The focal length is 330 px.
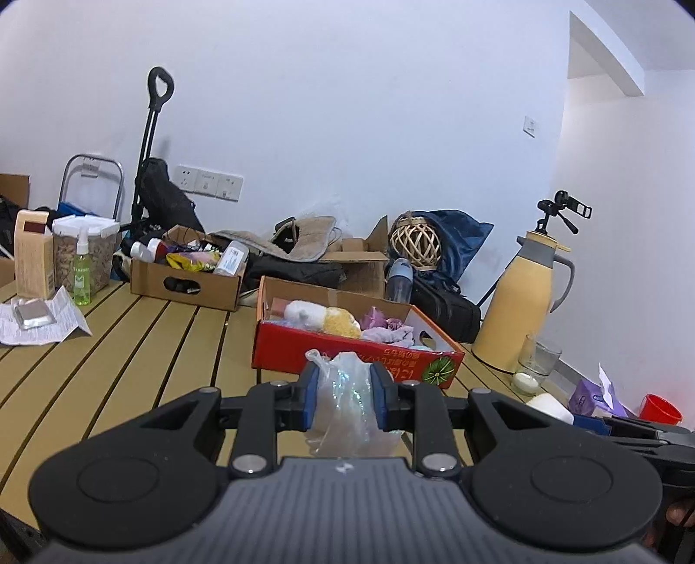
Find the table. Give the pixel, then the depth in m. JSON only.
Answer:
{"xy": [130, 347], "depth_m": 0.369}

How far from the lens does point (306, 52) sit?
95.1 centimetres

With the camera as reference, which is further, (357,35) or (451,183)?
(451,183)

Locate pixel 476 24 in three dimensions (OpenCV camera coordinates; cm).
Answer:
(59.8, -121.8, 102.2)

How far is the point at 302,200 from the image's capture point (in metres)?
1.133

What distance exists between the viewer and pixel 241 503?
0.153 ft

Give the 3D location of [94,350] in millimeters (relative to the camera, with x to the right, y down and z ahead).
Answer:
(-334, 80, 330)

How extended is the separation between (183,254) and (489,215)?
1.237m

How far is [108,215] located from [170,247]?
2.172 ft

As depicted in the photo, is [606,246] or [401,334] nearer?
[401,334]

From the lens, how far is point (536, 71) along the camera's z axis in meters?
1.154

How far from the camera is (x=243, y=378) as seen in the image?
400 mm

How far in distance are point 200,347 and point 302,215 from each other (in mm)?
795

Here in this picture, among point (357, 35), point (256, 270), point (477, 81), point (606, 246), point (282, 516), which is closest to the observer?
point (282, 516)

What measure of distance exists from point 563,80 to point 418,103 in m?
1.011

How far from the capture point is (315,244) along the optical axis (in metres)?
0.828

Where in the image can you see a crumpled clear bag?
(343, 395)

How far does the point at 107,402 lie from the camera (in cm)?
26.1

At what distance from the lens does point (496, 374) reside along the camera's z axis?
625 millimetres
